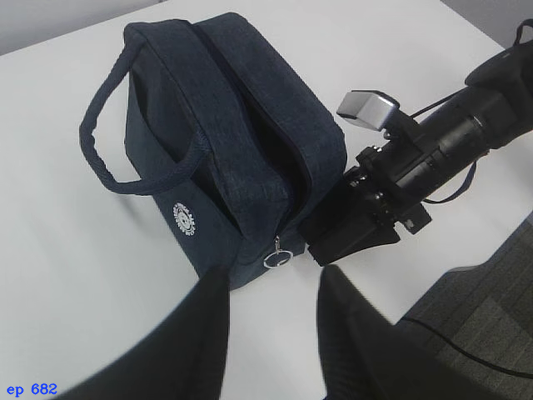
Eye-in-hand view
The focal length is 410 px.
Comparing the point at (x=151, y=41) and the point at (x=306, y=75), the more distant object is the point at (x=306, y=75).
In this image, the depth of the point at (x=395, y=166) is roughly 32.2 centimeters.
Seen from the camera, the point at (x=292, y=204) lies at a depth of 29.8 centimeters.
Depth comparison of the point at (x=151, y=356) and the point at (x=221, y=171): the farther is the point at (x=221, y=171).
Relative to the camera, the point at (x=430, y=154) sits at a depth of 31.8 centimeters.
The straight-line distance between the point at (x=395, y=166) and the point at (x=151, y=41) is 20.6 centimeters.
